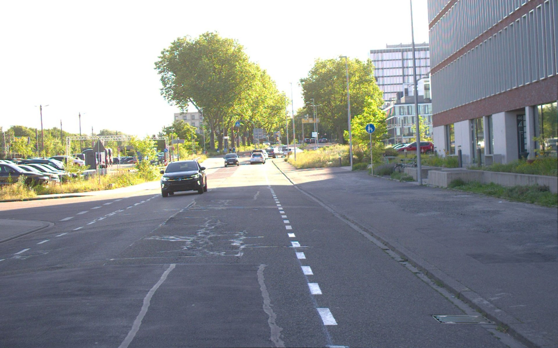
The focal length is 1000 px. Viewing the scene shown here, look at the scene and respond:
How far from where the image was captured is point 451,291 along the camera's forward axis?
36.8ft

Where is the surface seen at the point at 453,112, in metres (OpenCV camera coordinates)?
(12.27, -4.02, 69.16)

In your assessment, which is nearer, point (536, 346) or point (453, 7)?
point (536, 346)

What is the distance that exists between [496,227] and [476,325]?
9307 mm

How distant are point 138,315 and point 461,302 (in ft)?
11.0

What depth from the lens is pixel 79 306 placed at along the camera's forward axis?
985cm

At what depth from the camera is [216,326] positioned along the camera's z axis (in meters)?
8.66

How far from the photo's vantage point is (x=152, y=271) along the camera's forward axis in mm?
12741

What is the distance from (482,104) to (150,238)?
41.5 meters

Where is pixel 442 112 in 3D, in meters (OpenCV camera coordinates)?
(12.47, -4.34, 75.03)

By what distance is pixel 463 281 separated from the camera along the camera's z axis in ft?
38.0

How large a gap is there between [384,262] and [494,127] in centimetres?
4128

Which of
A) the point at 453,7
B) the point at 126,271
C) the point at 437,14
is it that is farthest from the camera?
the point at 437,14

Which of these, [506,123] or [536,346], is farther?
[506,123]

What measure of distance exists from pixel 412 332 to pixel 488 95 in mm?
47850

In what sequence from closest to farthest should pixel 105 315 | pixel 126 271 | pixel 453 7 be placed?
pixel 105 315
pixel 126 271
pixel 453 7

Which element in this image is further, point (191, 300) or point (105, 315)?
point (191, 300)

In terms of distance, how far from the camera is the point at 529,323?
881 centimetres

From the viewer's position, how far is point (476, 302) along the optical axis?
408 inches

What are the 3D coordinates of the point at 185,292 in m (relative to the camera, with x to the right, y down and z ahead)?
(-0.98, 1.31, 10.68)

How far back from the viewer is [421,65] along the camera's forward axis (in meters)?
43.1

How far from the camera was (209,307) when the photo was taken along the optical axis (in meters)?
9.72

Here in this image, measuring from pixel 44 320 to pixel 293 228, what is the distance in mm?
11267
